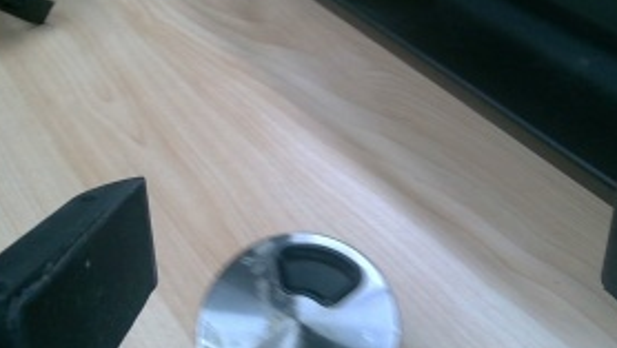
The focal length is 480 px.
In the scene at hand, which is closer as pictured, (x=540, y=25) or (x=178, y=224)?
(x=178, y=224)

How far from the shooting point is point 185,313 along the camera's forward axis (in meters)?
0.22

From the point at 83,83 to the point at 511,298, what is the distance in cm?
27.3

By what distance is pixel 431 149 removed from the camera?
0.867 ft

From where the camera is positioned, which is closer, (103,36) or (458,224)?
(458,224)

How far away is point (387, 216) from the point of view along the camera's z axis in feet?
0.79

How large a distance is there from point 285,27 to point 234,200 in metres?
0.14

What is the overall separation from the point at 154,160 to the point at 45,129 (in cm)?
7.3

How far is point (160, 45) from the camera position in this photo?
12.73 inches

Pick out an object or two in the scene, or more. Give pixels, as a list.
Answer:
- jar (298, 329)

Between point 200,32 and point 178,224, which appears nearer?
point 178,224

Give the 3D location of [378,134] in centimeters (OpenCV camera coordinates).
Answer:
(4.0, -2.3, 27.2)

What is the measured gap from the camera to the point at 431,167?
25.8cm

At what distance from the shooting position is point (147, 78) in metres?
0.30

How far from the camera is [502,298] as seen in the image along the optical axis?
0.21 m

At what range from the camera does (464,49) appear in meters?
0.29

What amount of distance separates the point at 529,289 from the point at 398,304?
2.38 inches

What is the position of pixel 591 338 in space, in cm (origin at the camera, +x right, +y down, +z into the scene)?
(12.0, 7.0, 20.0)
